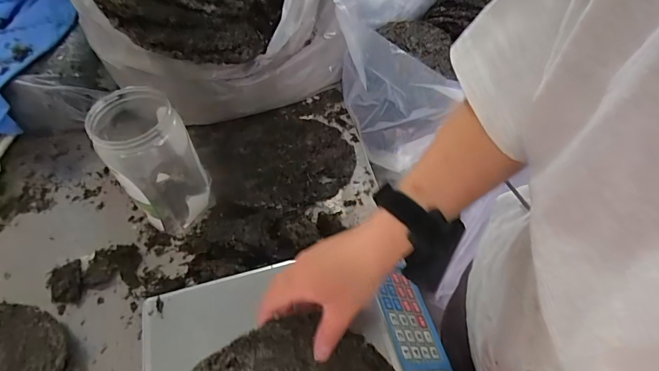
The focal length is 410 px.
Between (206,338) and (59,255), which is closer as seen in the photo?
(206,338)

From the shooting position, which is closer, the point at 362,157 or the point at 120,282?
the point at 120,282

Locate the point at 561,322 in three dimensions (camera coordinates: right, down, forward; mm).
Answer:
(144, 85, 253)

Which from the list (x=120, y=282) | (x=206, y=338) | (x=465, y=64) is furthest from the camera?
(x=120, y=282)

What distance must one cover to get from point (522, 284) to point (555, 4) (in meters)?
0.219

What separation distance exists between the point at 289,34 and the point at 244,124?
0.671 ft

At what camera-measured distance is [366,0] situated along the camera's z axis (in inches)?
37.21

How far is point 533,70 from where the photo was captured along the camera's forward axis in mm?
304

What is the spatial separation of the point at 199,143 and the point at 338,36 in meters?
0.362

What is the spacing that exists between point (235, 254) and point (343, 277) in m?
0.298

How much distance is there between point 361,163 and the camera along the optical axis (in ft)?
2.552

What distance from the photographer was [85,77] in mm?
830

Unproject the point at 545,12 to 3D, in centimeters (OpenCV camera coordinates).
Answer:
(15.6, -12.4, 29.4)

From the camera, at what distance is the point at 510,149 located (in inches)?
13.05

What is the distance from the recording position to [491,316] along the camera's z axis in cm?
40.6

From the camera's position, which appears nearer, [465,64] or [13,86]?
[465,64]

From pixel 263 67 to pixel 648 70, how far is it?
65.0 cm

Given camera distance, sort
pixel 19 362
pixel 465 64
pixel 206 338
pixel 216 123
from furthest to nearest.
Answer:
1. pixel 216 123
2. pixel 19 362
3. pixel 206 338
4. pixel 465 64

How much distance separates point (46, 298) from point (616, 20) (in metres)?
0.768

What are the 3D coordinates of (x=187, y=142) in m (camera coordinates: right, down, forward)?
(-0.207, -0.062, 0.592)

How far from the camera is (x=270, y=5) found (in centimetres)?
79.9

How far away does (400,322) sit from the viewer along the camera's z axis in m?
0.440

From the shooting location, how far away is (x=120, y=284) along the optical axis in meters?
0.634
